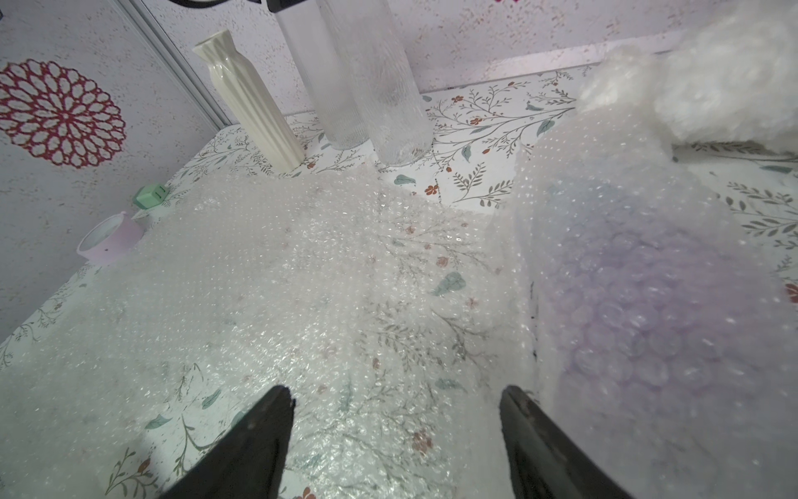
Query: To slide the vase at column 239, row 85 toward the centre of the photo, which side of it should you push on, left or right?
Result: left
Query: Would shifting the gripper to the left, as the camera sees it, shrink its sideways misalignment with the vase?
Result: yes
